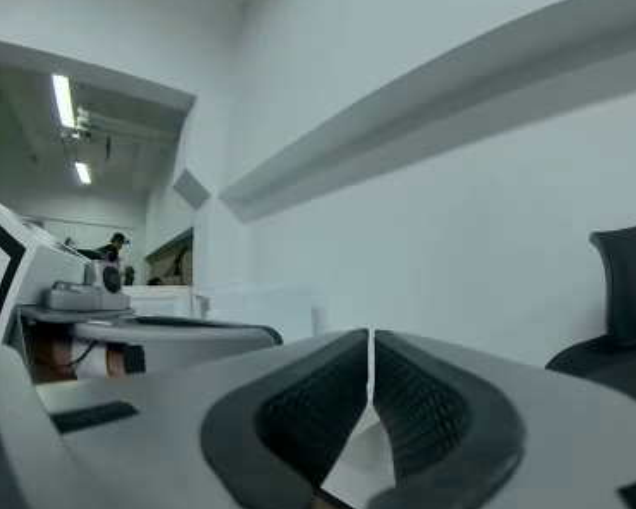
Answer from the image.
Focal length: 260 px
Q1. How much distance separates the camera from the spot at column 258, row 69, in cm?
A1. ~109.9cm

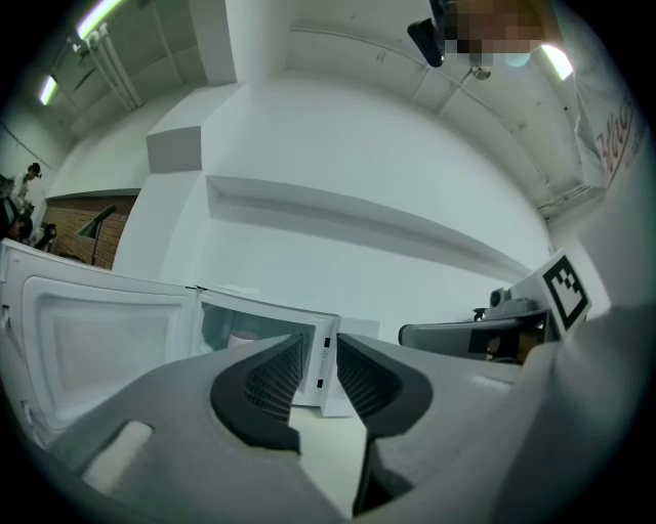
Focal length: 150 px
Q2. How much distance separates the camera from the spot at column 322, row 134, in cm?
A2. ~70.5cm

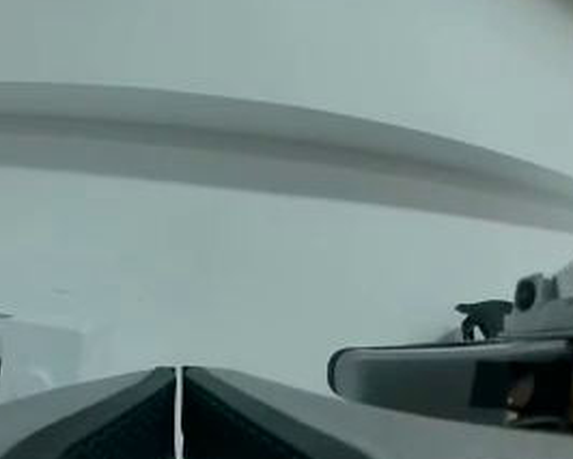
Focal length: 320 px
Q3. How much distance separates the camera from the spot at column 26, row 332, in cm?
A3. ~27.6cm

